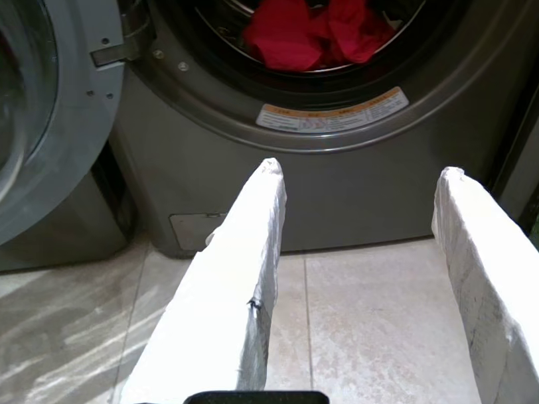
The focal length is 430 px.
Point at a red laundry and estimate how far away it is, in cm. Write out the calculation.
Position in the image: (305, 39)
Endpoints: (251, 21), (393, 34)
Size in pixels = √((393 − 251)² + (34 − 21)²) = 143 px
Physical size ≈ 23.6 cm
Depth = focal length × physical size / size in pixels = 430 × 23.6 / 143 = 71.0 cm
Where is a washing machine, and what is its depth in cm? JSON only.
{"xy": [364, 125], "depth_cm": 70.5}
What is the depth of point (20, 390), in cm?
70.9
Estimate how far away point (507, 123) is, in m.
0.745
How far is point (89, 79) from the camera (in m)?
0.491
